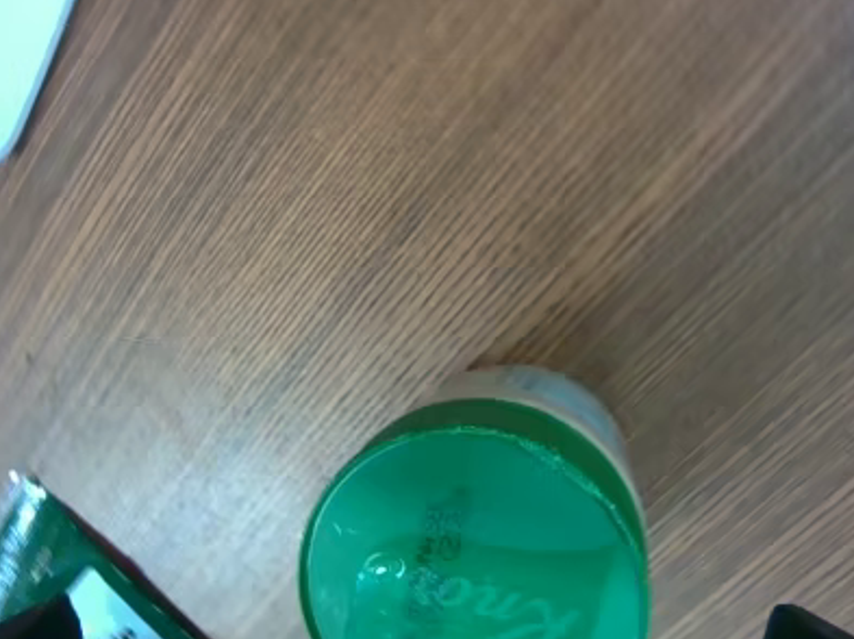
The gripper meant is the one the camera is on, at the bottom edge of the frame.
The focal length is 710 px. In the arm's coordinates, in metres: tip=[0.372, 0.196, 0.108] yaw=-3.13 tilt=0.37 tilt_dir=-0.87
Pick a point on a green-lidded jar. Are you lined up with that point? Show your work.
Green-lidded jar: at (476, 561)
Spot straight below the gripper: (460, 552)
Gap right in the image ≈ 0.003 m
Gap up in the image ≈ -0.001 m
Image right, in the arm's axes = (cos(yaw), sin(yaw)) = (cos(-3.13), sin(-3.13)) = (-1.000, -0.012)
Image up, in the arm's axes = (-sin(yaw), cos(yaw)) = (0.012, -1.000)
Move = gap right × image right + gap up × image up = 0.003 × (-1.000, -0.012) + (-0.001) × (0.012, -1.000) = (-0.003, 0.001) m
Goal = tip + move = (0.372, 0.196) + (-0.003, 0.001) = (0.369, 0.197) m
Length of the move = √((-0.003)² + 0.001²) = 0.003 m
Lined up (within 0.02 m)? 0.003 < 0.02, so yes
